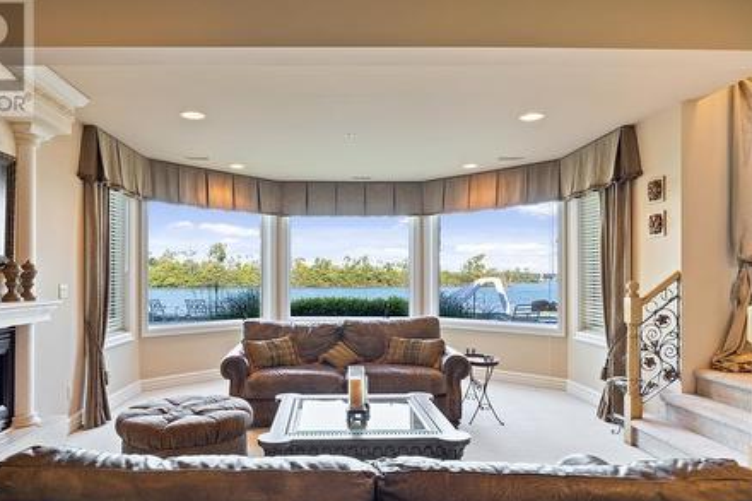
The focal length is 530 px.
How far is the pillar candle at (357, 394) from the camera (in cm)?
351.2
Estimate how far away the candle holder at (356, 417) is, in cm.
339.5
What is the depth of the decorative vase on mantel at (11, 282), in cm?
368.0
